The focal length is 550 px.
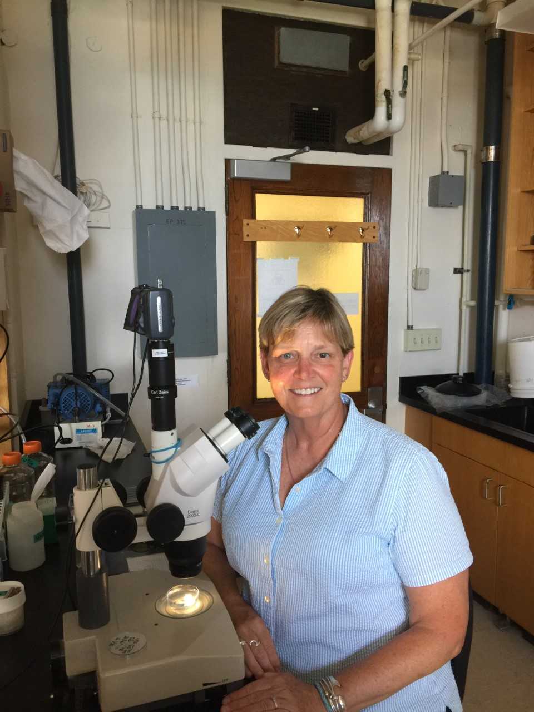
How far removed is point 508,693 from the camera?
202 centimetres

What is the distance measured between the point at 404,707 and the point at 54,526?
86cm

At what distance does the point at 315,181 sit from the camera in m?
2.78

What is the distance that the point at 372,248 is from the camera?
2.91 metres

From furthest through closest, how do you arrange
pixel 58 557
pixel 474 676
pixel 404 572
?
pixel 474 676, pixel 58 557, pixel 404 572

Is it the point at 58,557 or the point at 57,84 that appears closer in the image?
the point at 58,557

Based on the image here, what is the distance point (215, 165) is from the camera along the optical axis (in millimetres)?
2623

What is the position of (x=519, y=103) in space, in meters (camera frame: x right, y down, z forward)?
(1.21, -1.21, 2.63)

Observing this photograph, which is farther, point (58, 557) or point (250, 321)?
point (250, 321)

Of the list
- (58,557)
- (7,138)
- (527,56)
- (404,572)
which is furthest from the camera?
(527,56)

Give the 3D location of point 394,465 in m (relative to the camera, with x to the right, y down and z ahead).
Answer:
(0.26, 0.22, 1.11)

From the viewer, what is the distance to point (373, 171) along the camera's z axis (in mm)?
2867

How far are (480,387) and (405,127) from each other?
1.43m

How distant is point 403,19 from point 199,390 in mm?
1966

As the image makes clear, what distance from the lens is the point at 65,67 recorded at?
231 cm

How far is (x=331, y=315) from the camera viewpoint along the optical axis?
49.9 inches

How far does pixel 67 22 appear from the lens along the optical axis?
2.33 metres

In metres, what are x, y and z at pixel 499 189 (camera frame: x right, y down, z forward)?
(1.20, -0.86, 2.82)

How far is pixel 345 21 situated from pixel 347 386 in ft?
6.09

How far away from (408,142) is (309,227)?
75 centimetres

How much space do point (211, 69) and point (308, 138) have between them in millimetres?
564

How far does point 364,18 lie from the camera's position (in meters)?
2.75

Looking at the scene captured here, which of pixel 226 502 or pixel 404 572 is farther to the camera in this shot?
pixel 226 502
